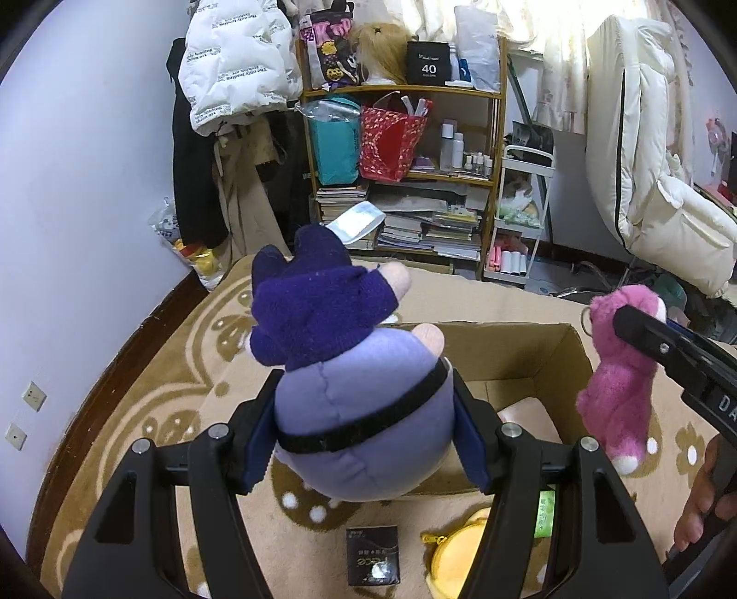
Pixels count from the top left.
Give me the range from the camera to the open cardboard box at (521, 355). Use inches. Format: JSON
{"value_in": 10.8}

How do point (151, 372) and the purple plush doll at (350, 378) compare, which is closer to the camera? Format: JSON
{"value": "purple plush doll at (350, 378)"}

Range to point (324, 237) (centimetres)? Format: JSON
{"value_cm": 9.8}

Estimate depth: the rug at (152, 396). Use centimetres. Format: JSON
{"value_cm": 32.5}

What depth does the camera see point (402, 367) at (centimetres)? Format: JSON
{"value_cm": 8.2}

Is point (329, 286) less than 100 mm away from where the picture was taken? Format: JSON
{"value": true}

